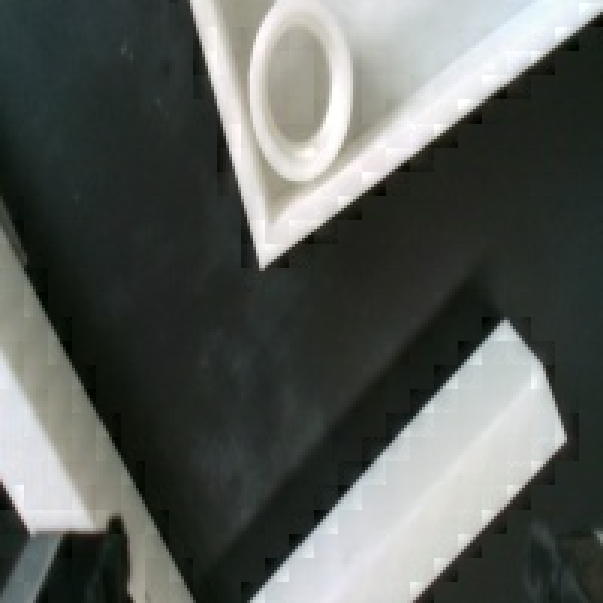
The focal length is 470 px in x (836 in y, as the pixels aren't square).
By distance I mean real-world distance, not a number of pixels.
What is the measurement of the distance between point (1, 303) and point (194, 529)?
0.089 meters

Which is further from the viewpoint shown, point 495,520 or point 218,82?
point 495,520

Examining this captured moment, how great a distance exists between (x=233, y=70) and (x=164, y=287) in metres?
0.061

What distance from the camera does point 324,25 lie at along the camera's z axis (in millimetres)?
147

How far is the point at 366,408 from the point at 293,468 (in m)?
0.034

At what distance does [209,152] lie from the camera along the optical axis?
17.9 cm

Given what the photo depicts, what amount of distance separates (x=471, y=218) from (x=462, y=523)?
2.60 inches

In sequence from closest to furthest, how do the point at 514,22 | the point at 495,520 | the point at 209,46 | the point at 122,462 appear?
the point at 209,46, the point at 514,22, the point at 122,462, the point at 495,520

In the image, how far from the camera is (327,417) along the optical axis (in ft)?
0.653

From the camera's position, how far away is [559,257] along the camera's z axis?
193 mm

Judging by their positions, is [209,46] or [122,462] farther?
[122,462]

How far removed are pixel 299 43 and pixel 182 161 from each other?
5.0cm

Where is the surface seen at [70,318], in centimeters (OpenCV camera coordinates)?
(-9.0, 0.4, 18.6)

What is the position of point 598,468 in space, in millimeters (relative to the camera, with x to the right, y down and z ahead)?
(130, 41, 210)

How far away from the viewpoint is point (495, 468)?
0.177 metres

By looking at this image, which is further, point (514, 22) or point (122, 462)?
point (122, 462)

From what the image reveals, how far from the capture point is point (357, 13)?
6.75 inches

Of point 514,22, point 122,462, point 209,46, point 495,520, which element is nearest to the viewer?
point 209,46

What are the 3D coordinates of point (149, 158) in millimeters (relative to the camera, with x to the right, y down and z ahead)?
(-57, -30, 178)

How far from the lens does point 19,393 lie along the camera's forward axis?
16.3cm

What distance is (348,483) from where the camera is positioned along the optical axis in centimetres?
20.5

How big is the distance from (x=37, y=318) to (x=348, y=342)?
116 millimetres

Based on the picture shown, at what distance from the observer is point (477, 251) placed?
0.626ft
